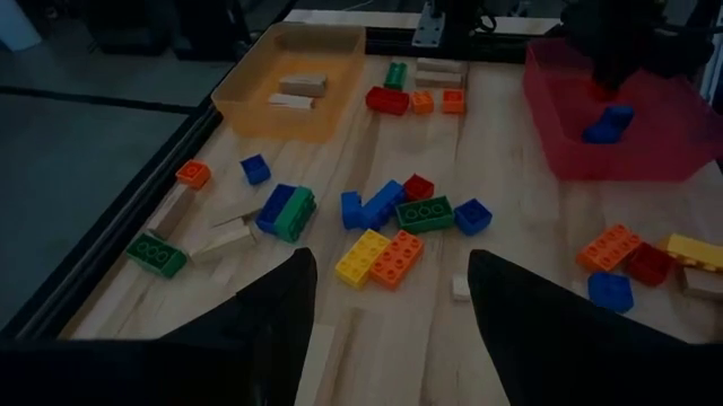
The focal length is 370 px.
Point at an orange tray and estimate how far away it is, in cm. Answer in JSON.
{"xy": [297, 49], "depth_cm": 72.1}
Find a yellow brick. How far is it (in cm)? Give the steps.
Location: (355, 264)
Edges: (345, 282), (376, 232)
Size in the image = √((376 − 345)² + (282 − 232)²) = 59 px
True size ≈ 6.8 cm
Depth = focal length × true size / size in the image = 370 × 6.8 / 59 = 42.6 cm
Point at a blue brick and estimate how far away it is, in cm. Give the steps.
Location: (472, 215)
Edges: (458, 226), (485, 208)
Size in the image = √((485 − 458)² + (226 − 208)²) = 32 px
True size ≈ 3.9 cm
Depth = focal length × true size / size in the image = 370 × 3.9 / 32 = 45.1 cm
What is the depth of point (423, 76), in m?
0.630
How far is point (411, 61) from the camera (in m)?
0.683
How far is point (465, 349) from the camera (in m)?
0.352
